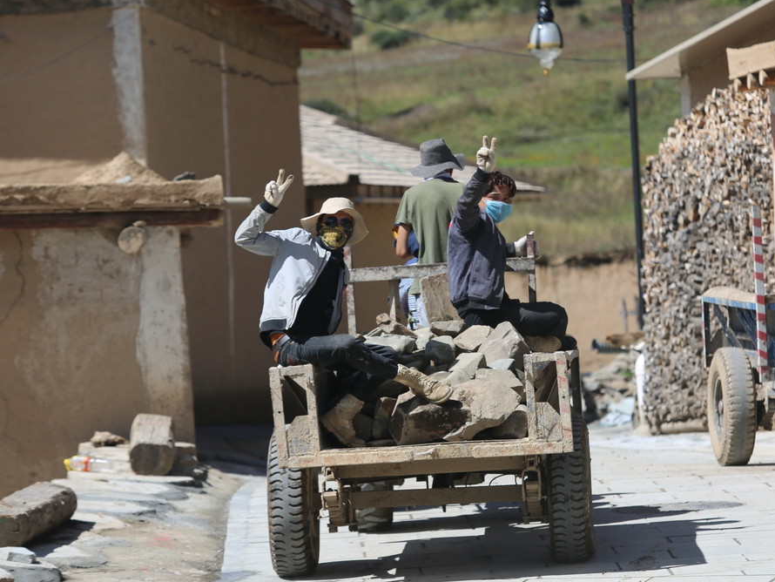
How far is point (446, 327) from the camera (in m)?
15.094
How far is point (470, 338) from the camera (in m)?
14.711
